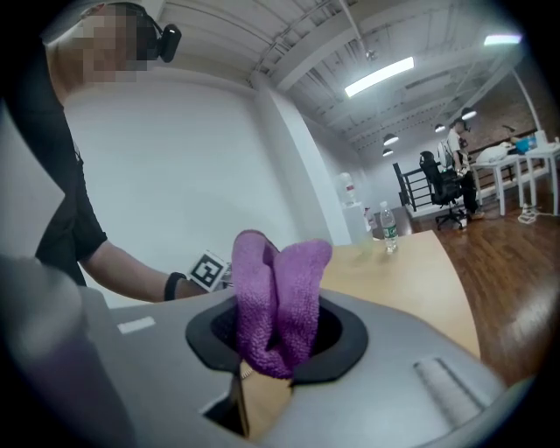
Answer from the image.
Which is farther out, the spot at (372, 238) or the spot at (216, 248)? Return JSON.
Answer:
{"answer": "spot at (216, 248)"}
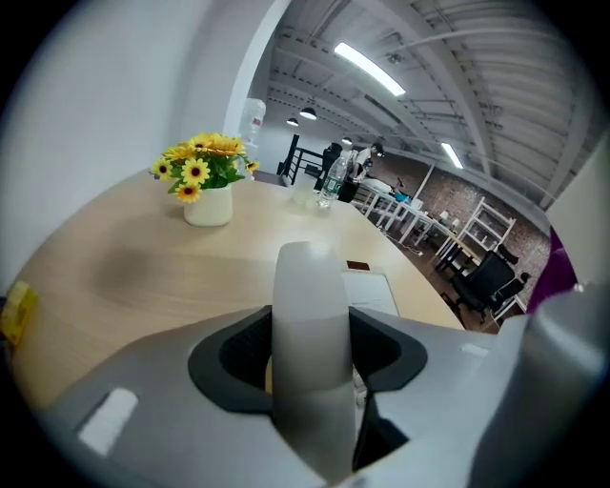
Which is farther out, the spot at (419, 203) or the spot at (223, 244)? Return JSON.
Answer:
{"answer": "spot at (419, 203)"}
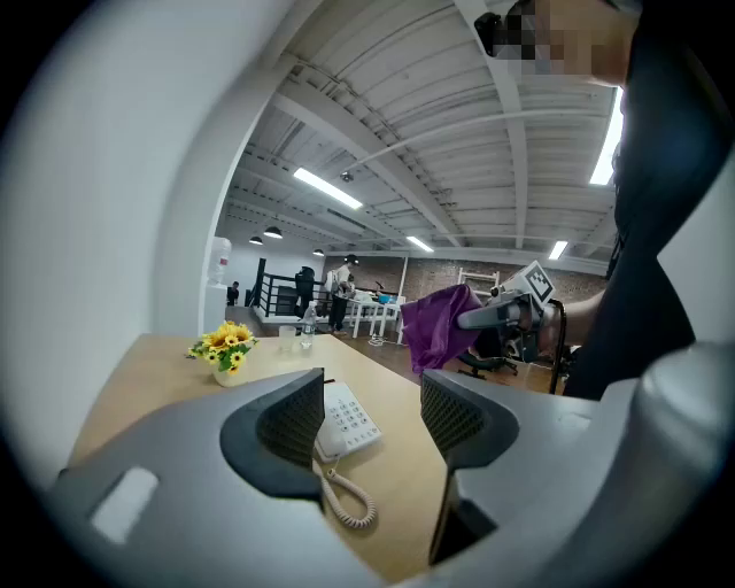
Which is farther out, the spot at (258, 309) or the spot at (214, 311)? Return JSON.
Answer:
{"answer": "spot at (258, 309)"}
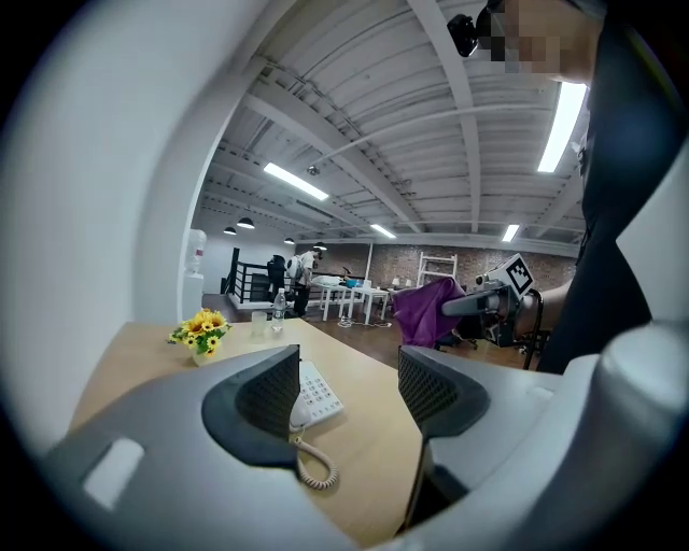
Which is farther out, the spot at (209, 246) or the spot at (444, 219)? Return JSON.
Answer:
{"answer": "spot at (209, 246)"}
